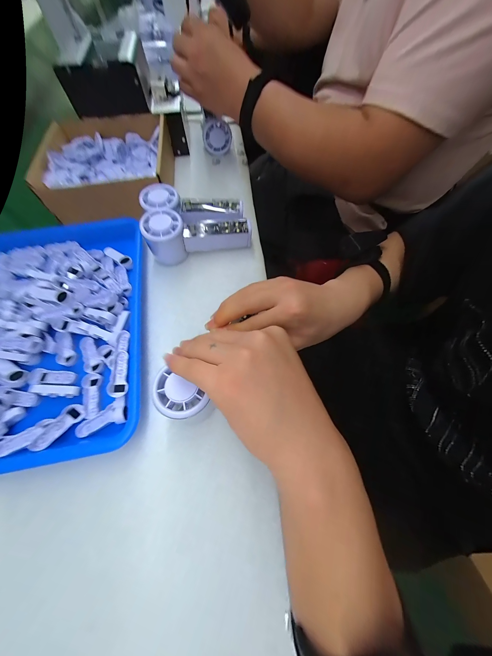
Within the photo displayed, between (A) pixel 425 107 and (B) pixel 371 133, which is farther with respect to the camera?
(B) pixel 371 133

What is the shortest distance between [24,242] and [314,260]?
1.978 ft

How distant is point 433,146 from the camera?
0.281m

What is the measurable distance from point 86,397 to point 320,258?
581 mm

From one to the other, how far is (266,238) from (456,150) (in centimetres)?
38.1

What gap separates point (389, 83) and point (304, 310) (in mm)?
284

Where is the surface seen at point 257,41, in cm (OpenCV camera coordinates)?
(3.0, -77.9, 60.9)

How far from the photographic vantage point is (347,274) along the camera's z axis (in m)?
0.300

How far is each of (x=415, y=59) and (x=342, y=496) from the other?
414mm

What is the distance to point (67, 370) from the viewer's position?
0.889 feet

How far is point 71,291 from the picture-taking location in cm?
30.2

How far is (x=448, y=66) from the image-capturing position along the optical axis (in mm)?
227

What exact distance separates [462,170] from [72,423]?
69.2 cm

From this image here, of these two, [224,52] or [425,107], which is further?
[224,52]

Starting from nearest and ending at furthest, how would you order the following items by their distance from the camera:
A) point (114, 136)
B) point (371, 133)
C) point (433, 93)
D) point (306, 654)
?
point (306, 654) < point (433, 93) < point (371, 133) < point (114, 136)

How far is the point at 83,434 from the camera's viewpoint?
24.0cm

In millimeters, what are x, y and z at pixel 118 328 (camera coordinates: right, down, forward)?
(-163, 1, 286)

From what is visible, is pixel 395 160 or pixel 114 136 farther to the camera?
pixel 114 136

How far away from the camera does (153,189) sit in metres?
0.338

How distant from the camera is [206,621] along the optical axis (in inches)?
15.89

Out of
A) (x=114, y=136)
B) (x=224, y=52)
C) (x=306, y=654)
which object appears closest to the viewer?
(x=306, y=654)

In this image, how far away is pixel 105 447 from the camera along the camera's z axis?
224 mm

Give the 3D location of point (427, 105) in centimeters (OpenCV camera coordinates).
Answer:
(20.0, -24.6, 24.7)
